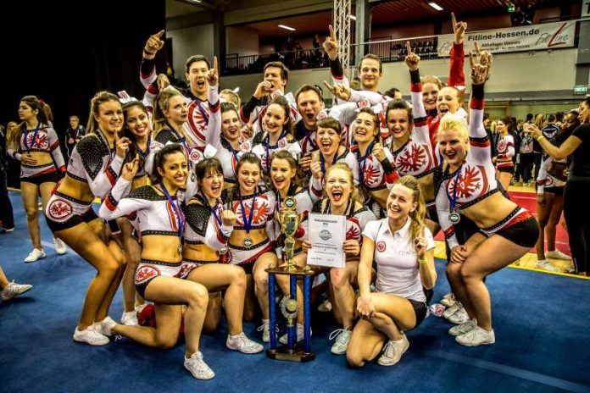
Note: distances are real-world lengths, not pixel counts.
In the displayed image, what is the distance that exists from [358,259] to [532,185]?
987 centimetres

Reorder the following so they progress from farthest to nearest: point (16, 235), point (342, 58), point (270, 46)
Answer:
1. point (270, 46)
2. point (342, 58)
3. point (16, 235)

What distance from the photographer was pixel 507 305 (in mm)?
3695

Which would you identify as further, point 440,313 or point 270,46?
point 270,46

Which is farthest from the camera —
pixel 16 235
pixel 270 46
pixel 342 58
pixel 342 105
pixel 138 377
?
pixel 270 46

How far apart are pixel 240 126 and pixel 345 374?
223cm

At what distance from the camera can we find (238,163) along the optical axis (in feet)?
10.4

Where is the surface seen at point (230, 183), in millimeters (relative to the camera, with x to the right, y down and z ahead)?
(-543, -111, 3545)

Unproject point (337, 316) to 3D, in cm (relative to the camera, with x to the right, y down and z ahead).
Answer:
(33, 93, 323)

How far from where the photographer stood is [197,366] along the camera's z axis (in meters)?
2.59

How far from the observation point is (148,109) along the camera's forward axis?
3.98 metres

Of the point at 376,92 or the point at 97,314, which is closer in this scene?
the point at 97,314

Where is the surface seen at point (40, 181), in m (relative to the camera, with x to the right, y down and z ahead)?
(-3.04, -0.18, 4.99)

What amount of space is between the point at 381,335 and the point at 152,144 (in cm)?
214

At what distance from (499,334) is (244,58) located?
59.4 feet

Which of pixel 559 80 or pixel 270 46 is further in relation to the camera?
pixel 270 46

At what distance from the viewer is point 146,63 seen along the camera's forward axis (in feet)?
12.6

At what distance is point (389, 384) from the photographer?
8.30 ft

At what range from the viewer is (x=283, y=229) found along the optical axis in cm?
270

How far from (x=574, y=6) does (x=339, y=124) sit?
17982mm

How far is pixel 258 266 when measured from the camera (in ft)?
10.2

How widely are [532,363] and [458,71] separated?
2452mm

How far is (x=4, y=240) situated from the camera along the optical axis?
582 centimetres
